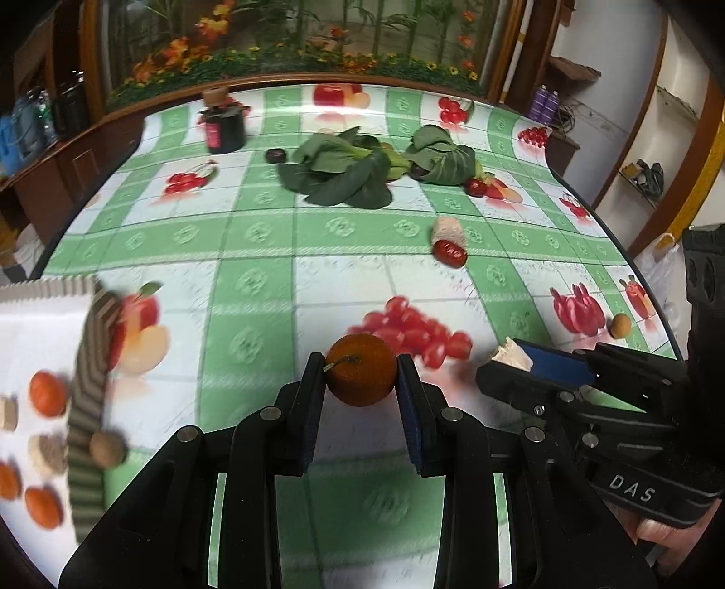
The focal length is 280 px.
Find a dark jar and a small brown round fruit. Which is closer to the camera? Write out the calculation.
Dark jar: at (222, 119), depth: about 26.9 cm
Small brown round fruit: at (361, 383), depth: about 10.7 cm
Compare the depths: 10.7 < 26.9
Closer to the camera: small brown round fruit
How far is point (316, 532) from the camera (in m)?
0.101
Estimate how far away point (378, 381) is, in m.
0.108
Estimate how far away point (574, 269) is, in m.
0.255
